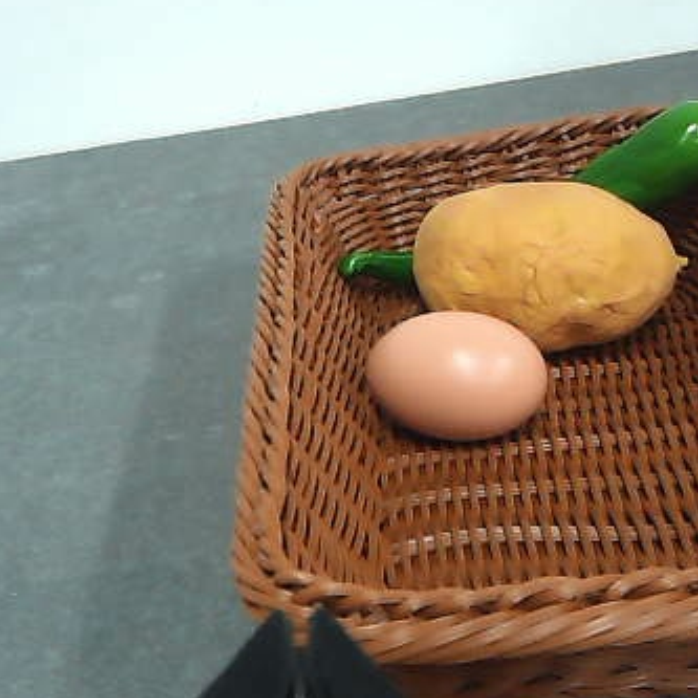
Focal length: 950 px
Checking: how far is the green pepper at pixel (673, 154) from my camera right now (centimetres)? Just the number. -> 36.7
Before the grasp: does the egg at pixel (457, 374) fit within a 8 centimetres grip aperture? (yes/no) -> yes
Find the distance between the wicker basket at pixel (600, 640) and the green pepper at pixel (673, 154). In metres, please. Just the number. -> 0.242
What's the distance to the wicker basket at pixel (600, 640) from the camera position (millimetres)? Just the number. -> 192
